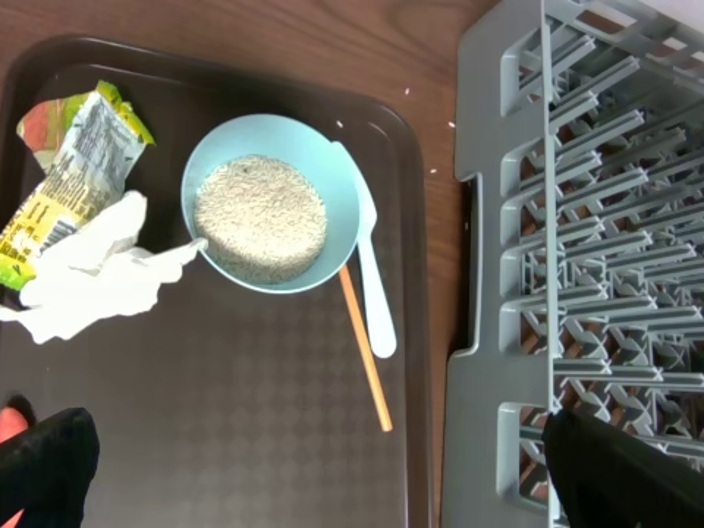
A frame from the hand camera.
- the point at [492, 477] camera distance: 326 mm
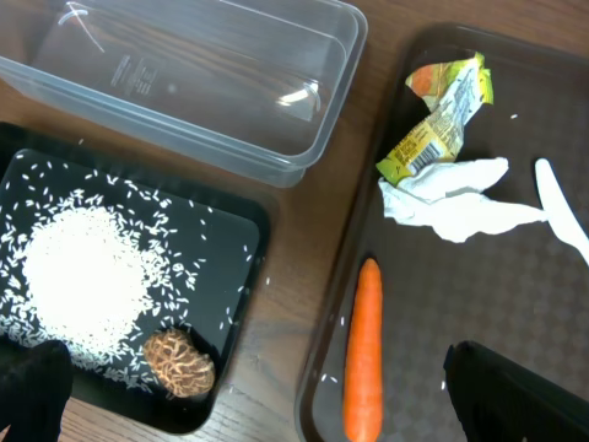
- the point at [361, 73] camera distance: 390 mm
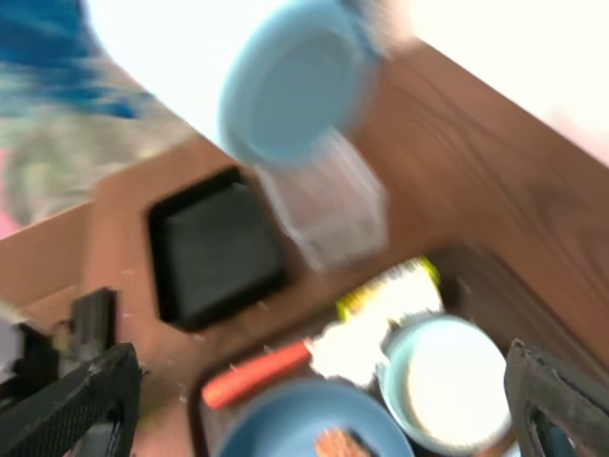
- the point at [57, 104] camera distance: 823 mm
